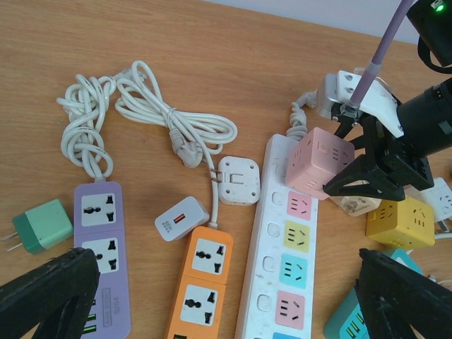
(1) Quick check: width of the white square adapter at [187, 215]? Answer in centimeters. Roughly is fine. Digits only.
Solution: 3
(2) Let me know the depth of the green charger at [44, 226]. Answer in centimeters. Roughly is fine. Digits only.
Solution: 28
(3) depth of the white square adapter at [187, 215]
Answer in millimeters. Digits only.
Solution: 290
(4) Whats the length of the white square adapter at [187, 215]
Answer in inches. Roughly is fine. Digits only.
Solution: 2
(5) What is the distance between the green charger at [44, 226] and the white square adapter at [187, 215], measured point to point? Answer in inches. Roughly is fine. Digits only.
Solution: 6
